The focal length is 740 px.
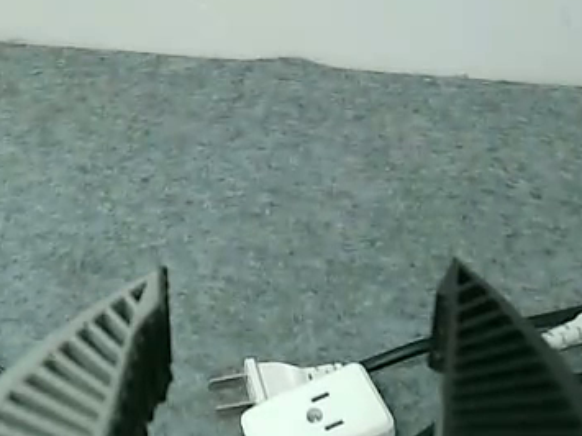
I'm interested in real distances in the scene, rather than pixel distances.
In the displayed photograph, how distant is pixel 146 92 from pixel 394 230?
18.5 cm

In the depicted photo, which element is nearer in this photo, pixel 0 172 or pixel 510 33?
pixel 0 172

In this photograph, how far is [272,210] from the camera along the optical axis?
37.3 cm

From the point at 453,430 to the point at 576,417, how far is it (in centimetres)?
1.4

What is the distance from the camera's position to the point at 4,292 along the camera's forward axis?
13.15 inches

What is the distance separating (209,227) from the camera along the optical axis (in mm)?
365

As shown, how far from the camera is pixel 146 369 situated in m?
0.106

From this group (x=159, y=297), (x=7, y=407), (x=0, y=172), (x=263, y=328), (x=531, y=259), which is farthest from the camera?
(x=0, y=172)

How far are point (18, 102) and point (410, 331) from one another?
0.278 m

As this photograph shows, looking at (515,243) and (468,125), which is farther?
(468,125)

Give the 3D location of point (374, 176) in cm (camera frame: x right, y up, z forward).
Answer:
(4.4, 2.2, 39.2)

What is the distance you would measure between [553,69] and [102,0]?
0.945ft

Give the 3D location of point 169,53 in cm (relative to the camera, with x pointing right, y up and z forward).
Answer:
(-8.2, 11.1, 49.0)

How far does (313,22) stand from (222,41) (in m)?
0.064

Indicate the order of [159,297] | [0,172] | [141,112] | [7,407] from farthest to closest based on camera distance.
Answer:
[141,112] → [0,172] → [159,297] → [7,407]

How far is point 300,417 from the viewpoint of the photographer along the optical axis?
267mm

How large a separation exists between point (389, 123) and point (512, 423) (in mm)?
343

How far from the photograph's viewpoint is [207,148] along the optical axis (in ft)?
1.346

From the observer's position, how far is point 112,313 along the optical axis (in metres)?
0.110

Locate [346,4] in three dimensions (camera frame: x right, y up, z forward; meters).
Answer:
(0.034, 0.130, 0.445)

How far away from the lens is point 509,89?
45.1 centimetres

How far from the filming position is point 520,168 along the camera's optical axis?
397mm

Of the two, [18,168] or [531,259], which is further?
[18,168]
